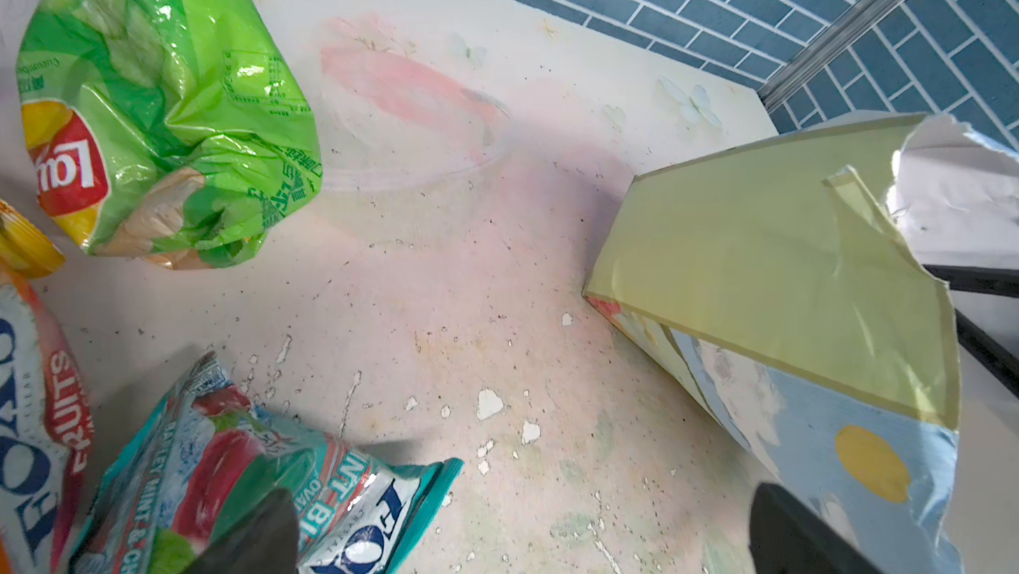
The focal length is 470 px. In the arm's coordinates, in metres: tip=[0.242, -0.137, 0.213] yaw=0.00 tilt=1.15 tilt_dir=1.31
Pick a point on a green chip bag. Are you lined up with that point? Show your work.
Green chip bag: pixel (169, 124)
Where the gripper would land if it went straight down: (348, 539)
Gap right in the picture ~ -0.117 m
Gap up in the picture ~ 0.141 m
Picture right, in the arm's axes = (cos(yaw), sin(yaw)) = (cos(0.00), sin(0.00)) = (1.000, 0.000)
Picture up, in the arm's axes = (-sin(yaw), cos(yaw)) = (0.000, 1.000)
Move = gap right * picture right + gap up * picture up = -0.117 * (1.000, 0.000) + 0.141 * (0.000, 1.000) = (-0.117, 0.141) m
New position = tip + move = (0.242, -0.137) + (-0.117, 0.141) = (0.125, 0.004) m
Length of the move = sqrt((-0.117)**2 + 0.141**2) = 0.183 m
Lined up (within 0.02 m)? 0.183 >= 0.02, so no
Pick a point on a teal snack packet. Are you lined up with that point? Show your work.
Teal snack packet: pixel (210, 454)
Where the gripper would land if it went straight down: (348, 539)
Gap right in the picture ~ -0.063 m
Gap up in the picture ~ 0.027 m
Picture right, in the arm's axes = (cos(yaw), sin(yaw)) = (cos(0.00), sin(0.00)) = (1.000, 0.000)
Picture up, in the arm's axes = (-sin(yaw), cos(yaw)) = (0.000, 1.000)
Move = gap right * picture right + gap up * picture up = -0.063 * (1.000, 0.000) + 0.027 * (0.000, 1.000) = (-0.063, 0.027) m
New position = tip + move = (0.242, -0.137) + (-0.063, 0.027) = (0.179, -0.110) m
Length of the move = sqrt((-0.063)**2 + 0.027**2) = 0.069 m
Lined up (within 0.02 m)? 0.069 >= 0.02, so no
